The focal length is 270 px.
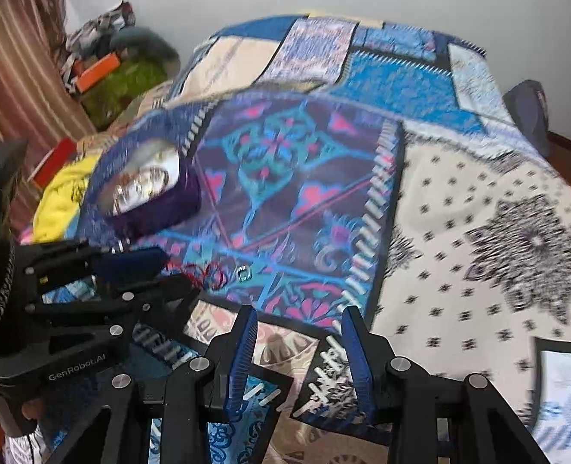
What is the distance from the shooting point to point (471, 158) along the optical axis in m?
0.190

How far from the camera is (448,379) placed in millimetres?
65

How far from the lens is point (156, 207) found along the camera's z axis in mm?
197

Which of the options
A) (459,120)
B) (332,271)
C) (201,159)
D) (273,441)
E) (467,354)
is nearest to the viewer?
(467,354)

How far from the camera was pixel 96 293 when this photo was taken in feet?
0.581

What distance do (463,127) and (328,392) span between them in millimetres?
394

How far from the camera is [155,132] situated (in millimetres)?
282

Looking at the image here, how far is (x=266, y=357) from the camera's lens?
0.142m

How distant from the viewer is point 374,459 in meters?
0.084

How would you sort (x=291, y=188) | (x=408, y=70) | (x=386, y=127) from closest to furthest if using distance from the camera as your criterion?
(x=291, y=188) → (x=386, y=127) → (x=408, y=70)

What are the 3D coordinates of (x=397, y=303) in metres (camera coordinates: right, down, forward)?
(0.069, 0.044, 0.150)

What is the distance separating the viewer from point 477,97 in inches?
14.66

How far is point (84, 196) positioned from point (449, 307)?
1.478 feet

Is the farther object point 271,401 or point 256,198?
point 256,198

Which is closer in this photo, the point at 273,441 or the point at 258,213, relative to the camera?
the point at 273,441

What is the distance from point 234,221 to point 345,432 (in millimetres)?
165

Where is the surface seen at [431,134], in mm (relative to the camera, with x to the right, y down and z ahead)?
(150, -104, 233)

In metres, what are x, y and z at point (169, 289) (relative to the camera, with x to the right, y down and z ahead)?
(-0.074, 0.035, 0.155)

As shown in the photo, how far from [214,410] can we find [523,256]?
17.0 cm

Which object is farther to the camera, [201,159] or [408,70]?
[408,70]

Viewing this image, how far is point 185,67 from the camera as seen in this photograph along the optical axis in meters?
0.544

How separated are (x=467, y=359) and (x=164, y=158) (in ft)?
0.933

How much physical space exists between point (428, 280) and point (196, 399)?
14.7 cm
